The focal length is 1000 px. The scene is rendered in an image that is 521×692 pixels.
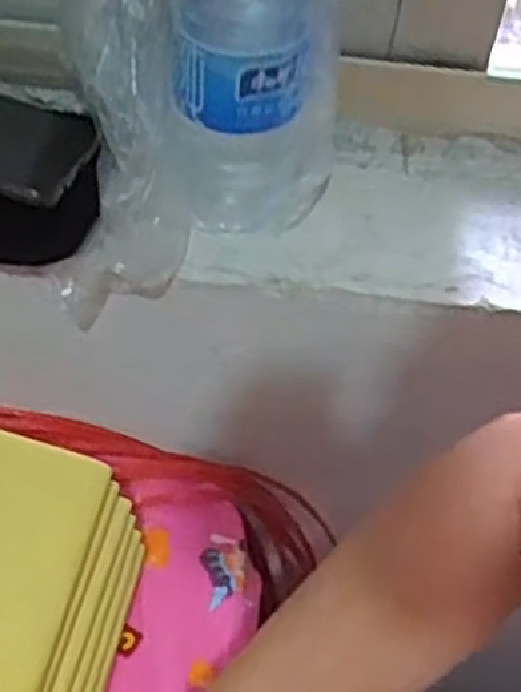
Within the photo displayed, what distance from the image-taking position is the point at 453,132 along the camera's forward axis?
55.8 cm

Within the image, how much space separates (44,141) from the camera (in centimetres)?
53.9

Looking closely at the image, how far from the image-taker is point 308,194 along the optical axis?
507mm

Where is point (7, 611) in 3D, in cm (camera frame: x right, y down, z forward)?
(-10.2, 10.8, 39.9)

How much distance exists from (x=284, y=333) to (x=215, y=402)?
0.066m

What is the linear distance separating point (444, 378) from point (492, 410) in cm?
3.5

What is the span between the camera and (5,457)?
17.19 inches

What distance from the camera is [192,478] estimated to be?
56.5cm

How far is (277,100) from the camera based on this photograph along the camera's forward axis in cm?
45.8

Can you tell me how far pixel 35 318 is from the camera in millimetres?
514

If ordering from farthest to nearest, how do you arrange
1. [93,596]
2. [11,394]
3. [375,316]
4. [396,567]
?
1. [11,394]
2. [375,316]
3. [93,596]
4. [396,567]

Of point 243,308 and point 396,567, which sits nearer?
point 396,567

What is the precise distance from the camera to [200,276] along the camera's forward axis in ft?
1.611

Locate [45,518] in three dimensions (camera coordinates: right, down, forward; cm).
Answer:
(-9.3, 7.5, 43.0)

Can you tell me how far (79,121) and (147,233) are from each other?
103 millimetres

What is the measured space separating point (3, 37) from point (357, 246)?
216 mm

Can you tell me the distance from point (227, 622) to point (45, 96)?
0.979 feet

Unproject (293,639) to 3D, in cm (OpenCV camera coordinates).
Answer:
(1.2, 11.1, 37.6)

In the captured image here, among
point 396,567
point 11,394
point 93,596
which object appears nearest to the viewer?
point 396,567

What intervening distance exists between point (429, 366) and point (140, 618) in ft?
0.646

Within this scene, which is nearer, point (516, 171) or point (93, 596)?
point (93, 596)

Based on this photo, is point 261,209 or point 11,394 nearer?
point 261,209

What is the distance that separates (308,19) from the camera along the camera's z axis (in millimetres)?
442
